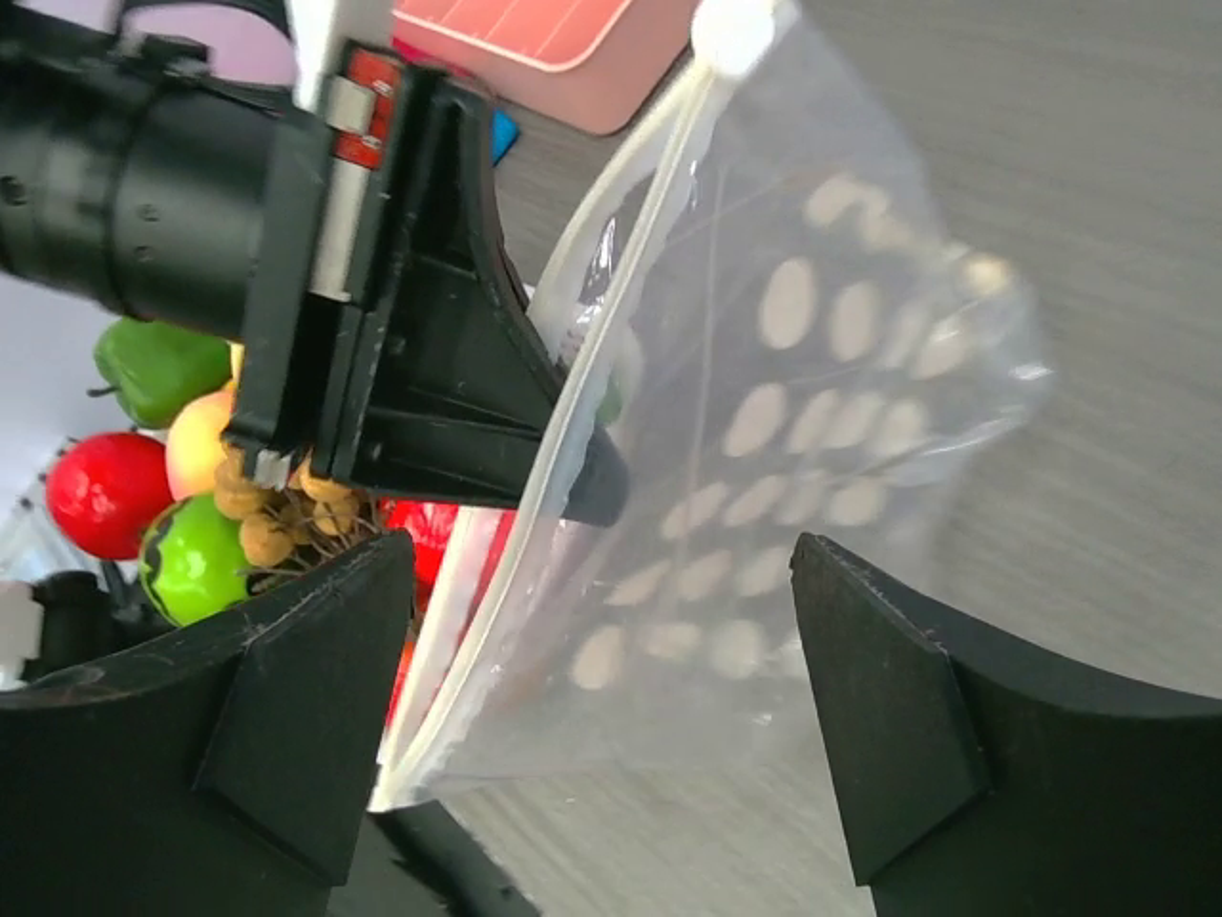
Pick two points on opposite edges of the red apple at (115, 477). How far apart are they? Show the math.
Actual size ≈ 7.4 cm
Endpoints: (74, 542), (144, 435)
Apparent size = √((144 - 74)² + (542 - 435)²) = 128 px
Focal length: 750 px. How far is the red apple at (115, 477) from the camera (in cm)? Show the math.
Distance = focal length × actual size / apparent size = 750 × 7.4 / 128 = 43.4 cm
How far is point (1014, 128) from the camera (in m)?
0.47
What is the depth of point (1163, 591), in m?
0.36
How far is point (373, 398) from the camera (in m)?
0.18
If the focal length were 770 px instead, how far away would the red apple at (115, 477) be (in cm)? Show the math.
Distance = focal length × actual size / apparent size = 770 × 7.4 / 128 = 44.5 cm
